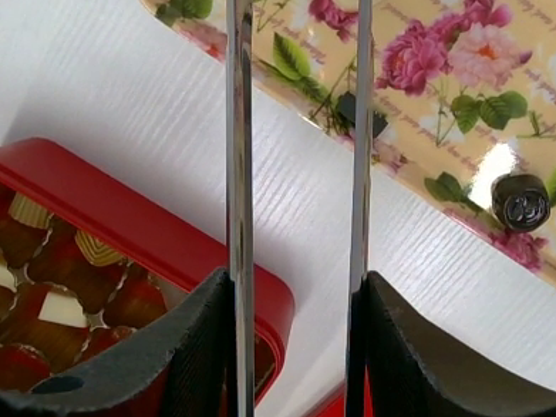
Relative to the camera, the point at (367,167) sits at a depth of 277 mm.
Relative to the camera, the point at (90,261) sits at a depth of 302 mm.
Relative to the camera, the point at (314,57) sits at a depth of 273 mm.
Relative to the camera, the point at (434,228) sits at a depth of 294 mm.
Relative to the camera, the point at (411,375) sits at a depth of 81 mm.
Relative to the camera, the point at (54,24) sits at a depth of 288 mm.
